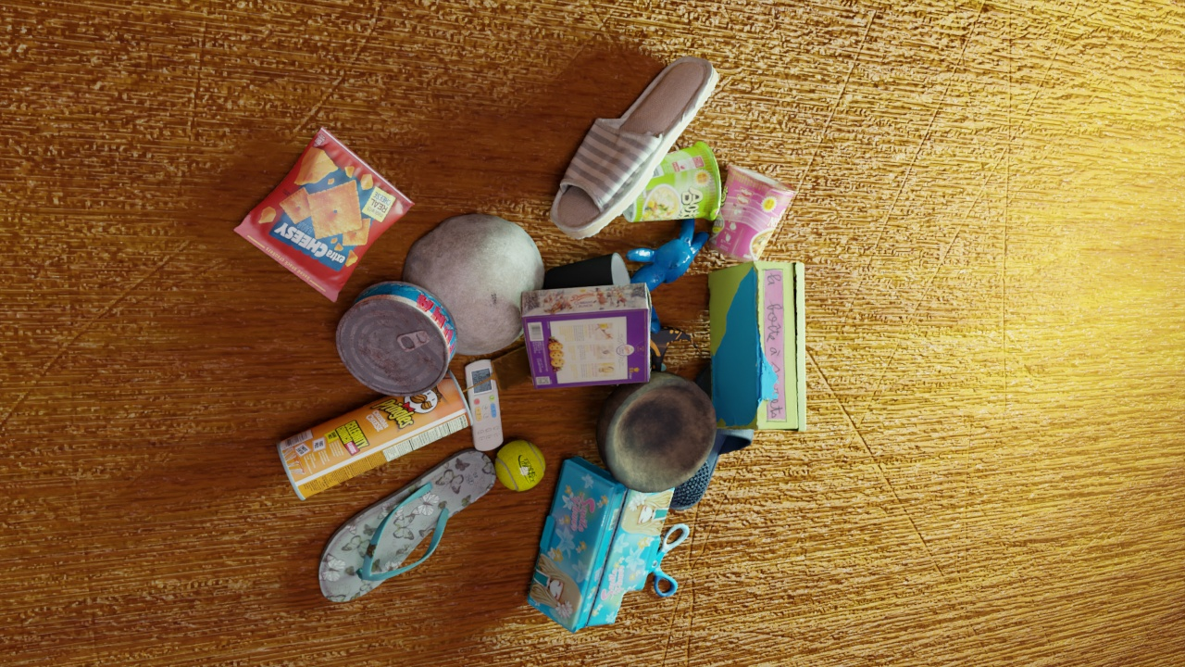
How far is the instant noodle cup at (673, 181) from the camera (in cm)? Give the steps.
Edges: (623, 212), (718, 212)
True size ~ 11.8 cm
Size in pixels = 718 - 623 = 95 px
Focal length ~ 850 px
Distance = focal length * true size / size in pixels = 850 * 11.8 / 95 = 105.6 cm
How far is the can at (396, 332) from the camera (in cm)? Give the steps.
Edges: (335, 338), (457, 338)
True size ~ 13.9 cm
Size in pixels = 457 - 335 = 122 px
Distance = focal length * true size / size in pixels = 850 * 13.9 / 122 = 96.8 cm
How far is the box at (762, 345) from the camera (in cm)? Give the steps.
Edges: (757, 261), (759, 429)
True size ~ 22.3 cm
Size in pixels = sqrt((759 - 757)**2 + (429 - 261)**2) = 168 px
Distance = focal length * true size / size in pixels = 850 * 22.3 / 168 = 112.8 cm
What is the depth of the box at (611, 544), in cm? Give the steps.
Edges: (577, 456), (577, 631)
True size ~ 24.1 cm
Size in pixels = 631 - 456 = 175 px
Distance = focal length * true size / size in pixels = 850 * 24.1 / 175 = 117.1 cm
